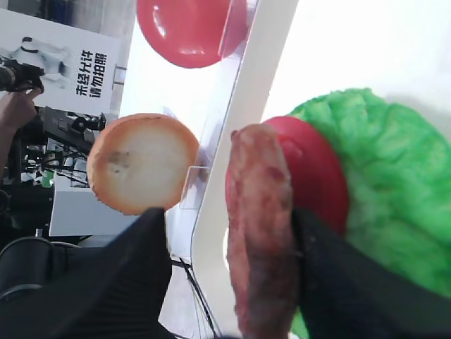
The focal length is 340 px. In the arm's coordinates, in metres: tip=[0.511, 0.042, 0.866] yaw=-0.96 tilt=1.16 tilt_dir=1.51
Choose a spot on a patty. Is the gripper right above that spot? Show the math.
Patty: at (261, 234)
Going straight down, the gripper lands at: (336, 231)
Gap right in the picture ≈ 0.020 m (measured in the arm's xy plane; from this camera angle, the point appears left of the landing spot)
Gap up in the picture ≈ -0.002 m
Picture right, in the arm's axes = (cos(yaw), sin(yaw)) = (cos(-0.96), sin(-0.96)) = (0.574, -0.819)
Picture up, in the arm's axes = (-sin(yaw), cos(yaw)) = (0.819, 0.574)
Move = gap right · picture right + gap up · picture up = 0.020 · (0.574, -0.819) + (-0.002) · (0.819, 0.574) = (0.010, -0.018) m
New position = tip + move = (0.511, 0.042) + (0.010, -0.018) = (0.521, 0.024) m
Length of the move = √(0.010² + (-0.018)²) = 0.021 m
Lined up (within 0.02 m)? 0.021 ≥ 0.02, so no
